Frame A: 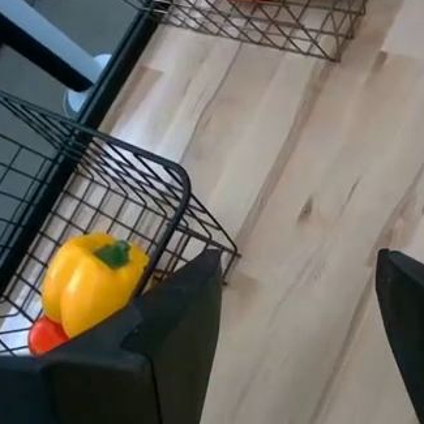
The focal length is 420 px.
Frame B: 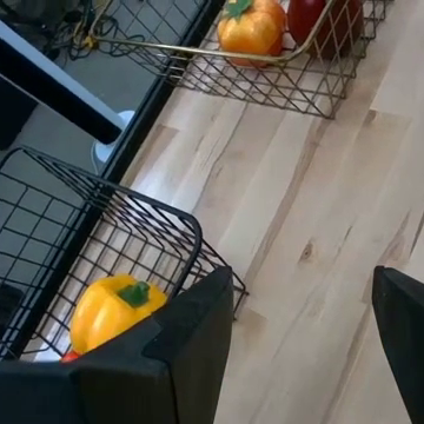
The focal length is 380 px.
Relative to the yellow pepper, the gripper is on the right.
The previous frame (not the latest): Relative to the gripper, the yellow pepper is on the left.
